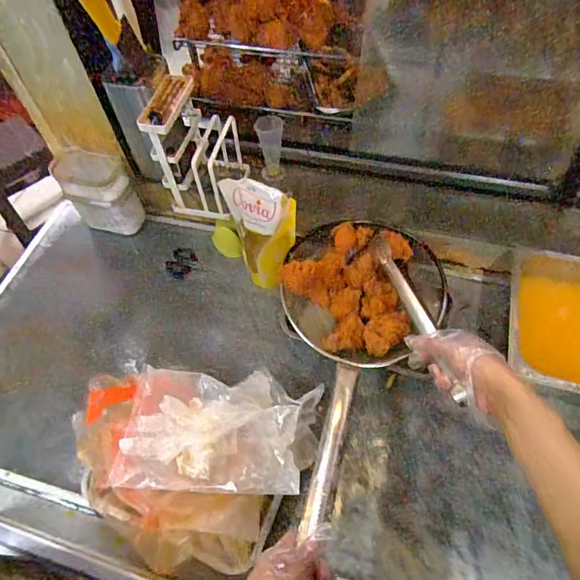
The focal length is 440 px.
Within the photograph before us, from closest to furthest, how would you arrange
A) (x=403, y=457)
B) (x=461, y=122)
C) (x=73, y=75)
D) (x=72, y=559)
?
(x=72, y=559)
(x=403, y=457)
(x=73, y=75)
(x=461, y=122)

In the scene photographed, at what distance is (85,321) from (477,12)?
36.94 inches

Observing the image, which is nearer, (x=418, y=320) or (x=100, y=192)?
(x=418, y=320)

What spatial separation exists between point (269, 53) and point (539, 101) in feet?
1.86

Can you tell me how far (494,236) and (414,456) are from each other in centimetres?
51.4

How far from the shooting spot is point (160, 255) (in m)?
0.97

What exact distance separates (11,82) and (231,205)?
49.7cm

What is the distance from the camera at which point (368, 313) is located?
2.604 ft

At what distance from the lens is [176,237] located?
100.4 cm

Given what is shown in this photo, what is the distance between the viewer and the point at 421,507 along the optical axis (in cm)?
68.1

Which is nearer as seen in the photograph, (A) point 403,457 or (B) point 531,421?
(B) point 531,421

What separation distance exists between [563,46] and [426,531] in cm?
85.4

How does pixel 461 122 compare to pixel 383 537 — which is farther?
pixel 461 122

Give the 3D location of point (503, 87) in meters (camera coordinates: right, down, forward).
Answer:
(0.416, -0.394, 0.858)

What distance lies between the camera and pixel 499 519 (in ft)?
2.19

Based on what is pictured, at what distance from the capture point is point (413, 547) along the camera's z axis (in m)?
0.65

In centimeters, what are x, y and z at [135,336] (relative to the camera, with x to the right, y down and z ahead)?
(-30.2, 9.1, 86.0)

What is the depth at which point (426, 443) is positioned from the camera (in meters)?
0.73

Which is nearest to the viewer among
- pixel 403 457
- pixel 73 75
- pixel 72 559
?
pixel 72 559

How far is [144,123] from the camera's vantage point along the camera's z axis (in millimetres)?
736

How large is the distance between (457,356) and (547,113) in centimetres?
58.6

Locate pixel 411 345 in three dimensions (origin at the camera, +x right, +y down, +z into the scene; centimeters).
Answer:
(17.5, 8.0, 63.5)

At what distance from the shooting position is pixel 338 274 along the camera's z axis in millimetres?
839
